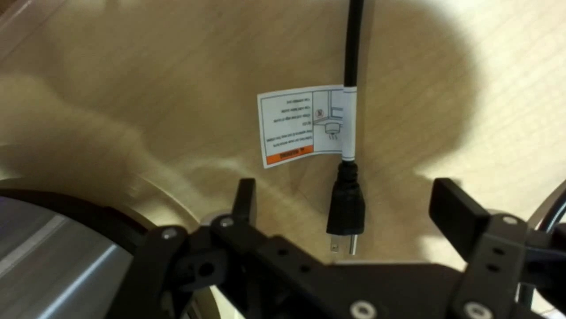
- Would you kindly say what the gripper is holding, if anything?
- The gripper does not appear to be holding anything, as its fingers are open.
- Given pixel (32, 122) and pixel (481, 69), return the one closer to the camera.
- pixel (481, 69)
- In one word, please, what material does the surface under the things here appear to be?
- Wood
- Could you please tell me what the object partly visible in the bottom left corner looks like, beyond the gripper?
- It looks like a shiny, silver-grey metallic object with a dark, curved rim.
